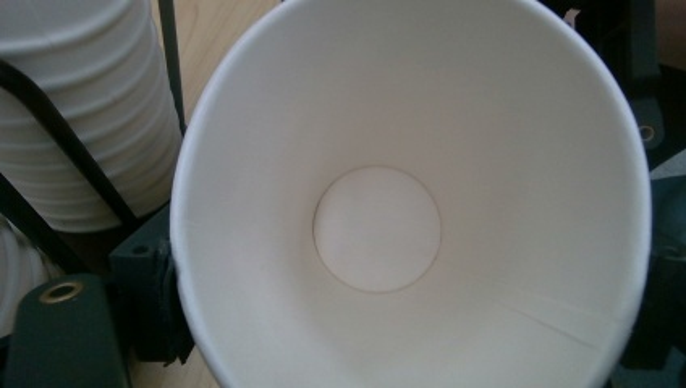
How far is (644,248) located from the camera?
6.5 centimetres

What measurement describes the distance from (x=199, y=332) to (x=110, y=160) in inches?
4.59

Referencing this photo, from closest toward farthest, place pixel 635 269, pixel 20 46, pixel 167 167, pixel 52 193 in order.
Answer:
pixel 635 269 < pixel 20 46 < pixel 52 193 < pixel 167 167

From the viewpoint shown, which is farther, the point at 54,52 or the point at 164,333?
the point at 54,52

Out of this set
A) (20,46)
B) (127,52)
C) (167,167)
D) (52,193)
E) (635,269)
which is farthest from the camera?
(167,167)

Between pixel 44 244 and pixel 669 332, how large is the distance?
17.3cm

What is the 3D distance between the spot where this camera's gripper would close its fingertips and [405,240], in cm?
3.3

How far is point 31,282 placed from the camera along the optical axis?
113 millimetres

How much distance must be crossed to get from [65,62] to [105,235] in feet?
0.346

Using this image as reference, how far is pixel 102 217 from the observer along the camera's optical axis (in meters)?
0.174

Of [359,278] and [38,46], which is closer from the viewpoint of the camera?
[38,46]

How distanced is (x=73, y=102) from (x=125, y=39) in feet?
0.093

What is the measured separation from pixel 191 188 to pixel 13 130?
95 millimetres

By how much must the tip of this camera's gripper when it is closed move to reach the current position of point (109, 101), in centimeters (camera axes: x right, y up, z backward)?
(-9.7, 3.7, -1.8)

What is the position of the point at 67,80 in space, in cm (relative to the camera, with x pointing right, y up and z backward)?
(-8.9, 3.7, -11.3)

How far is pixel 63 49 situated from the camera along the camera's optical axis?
10.7 cm

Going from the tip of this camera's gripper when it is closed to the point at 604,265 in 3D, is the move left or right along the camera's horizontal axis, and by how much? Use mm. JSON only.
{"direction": "right", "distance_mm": 42}

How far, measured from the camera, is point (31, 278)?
114 millimetres

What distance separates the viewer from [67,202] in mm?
160

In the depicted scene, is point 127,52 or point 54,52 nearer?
point 54,52

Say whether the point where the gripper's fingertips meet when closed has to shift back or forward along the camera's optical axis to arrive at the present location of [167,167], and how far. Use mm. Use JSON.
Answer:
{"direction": "forward", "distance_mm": 73}

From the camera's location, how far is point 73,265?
14.0cm

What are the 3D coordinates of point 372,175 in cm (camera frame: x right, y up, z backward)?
(1.1, 0.7, -13.4)

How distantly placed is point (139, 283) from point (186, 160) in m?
0.024

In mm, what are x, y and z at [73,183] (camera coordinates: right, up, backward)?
(-115, 5, -149)

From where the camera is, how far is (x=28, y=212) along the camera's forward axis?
10.9 centimetres

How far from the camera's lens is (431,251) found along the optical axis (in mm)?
135
